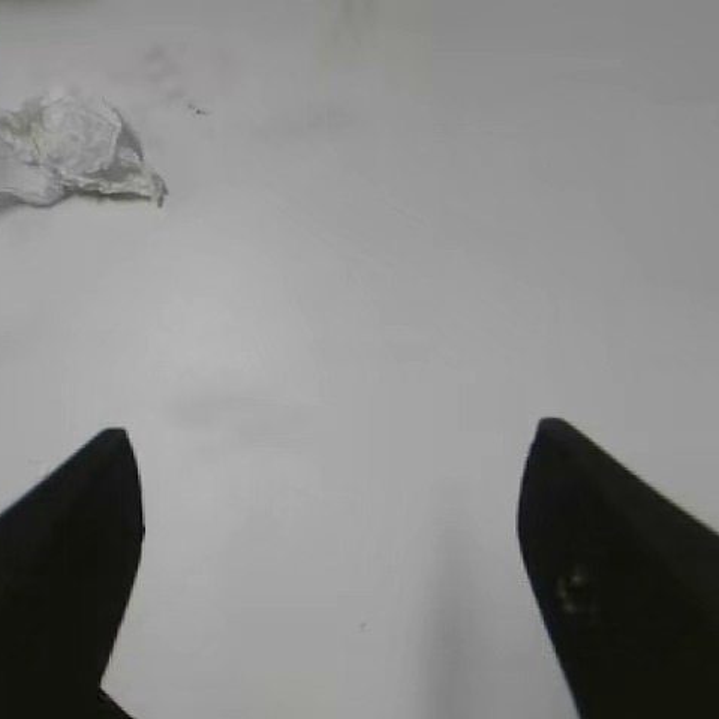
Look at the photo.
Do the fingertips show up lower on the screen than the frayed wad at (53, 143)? Yes
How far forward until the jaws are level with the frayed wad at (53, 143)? About 27 centimeters
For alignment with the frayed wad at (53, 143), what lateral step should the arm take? Left by 13 centimeters
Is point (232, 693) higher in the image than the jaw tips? No
